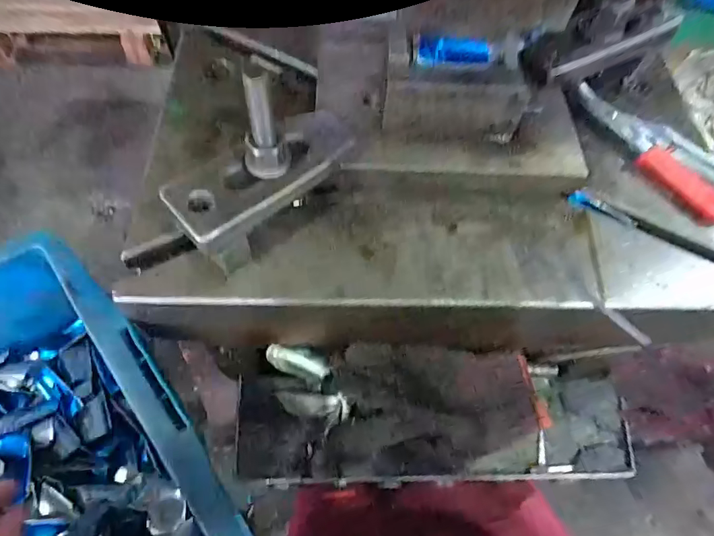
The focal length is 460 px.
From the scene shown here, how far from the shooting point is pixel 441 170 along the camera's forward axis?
0.409 m

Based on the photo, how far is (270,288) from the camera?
1.231 ft

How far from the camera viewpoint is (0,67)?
1.524 meters

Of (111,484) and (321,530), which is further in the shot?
(321,530)

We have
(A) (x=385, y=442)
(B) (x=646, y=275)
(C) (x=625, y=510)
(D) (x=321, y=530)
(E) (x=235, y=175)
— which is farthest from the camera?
(C) (x=625, y=510)

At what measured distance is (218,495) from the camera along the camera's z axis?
335mm

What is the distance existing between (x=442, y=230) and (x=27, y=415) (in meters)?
0.432

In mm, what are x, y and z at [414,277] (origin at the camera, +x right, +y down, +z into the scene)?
(48, 8, 377)

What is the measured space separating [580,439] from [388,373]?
0.211 meters

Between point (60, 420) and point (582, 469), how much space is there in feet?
1.704

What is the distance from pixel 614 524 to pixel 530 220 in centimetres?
98.1

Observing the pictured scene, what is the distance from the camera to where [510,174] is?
0.397m

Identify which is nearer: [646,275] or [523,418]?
[646,275]

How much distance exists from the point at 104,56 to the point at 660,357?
185.9 centimetres

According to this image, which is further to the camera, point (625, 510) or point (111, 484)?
point (625, 510)

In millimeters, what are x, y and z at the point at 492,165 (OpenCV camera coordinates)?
(119, -90, 401)

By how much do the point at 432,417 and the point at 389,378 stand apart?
5.6 cm

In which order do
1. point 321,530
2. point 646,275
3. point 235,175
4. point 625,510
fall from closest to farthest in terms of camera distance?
point 235,175, point 646,275, point 321,530, point 625,510

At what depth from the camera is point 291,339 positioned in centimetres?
46.6

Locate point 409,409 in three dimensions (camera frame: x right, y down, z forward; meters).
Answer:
(0.052, 0.138, 0.444)

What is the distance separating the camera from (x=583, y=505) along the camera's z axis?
1083 mm

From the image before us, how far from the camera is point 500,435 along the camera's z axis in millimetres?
447

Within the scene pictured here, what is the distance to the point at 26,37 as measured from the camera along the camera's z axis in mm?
1527
